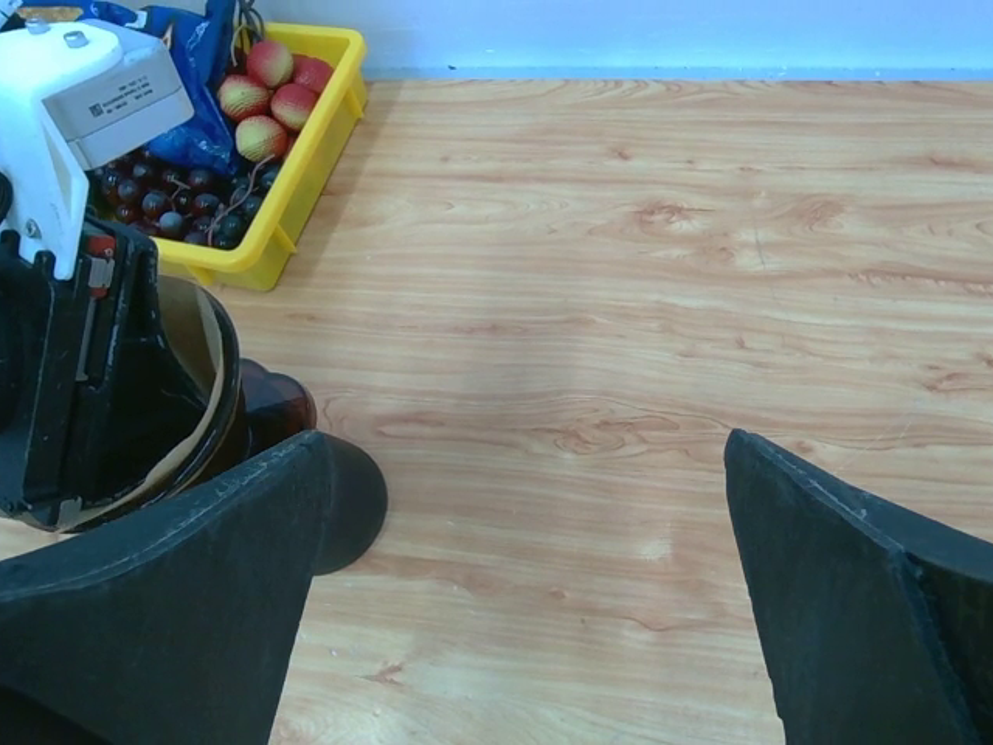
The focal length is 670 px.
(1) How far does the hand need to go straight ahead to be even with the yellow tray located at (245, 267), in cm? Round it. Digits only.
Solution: 28
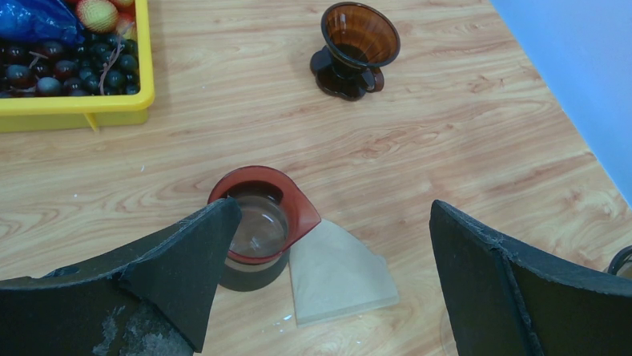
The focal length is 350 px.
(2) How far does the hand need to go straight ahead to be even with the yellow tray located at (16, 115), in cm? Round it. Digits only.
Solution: 16
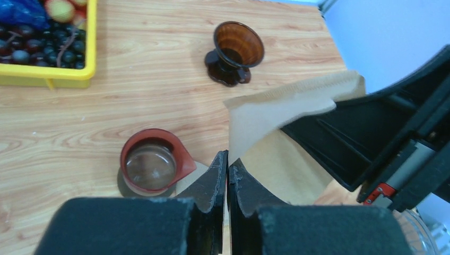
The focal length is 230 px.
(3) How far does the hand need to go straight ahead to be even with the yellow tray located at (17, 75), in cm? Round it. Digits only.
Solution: 16
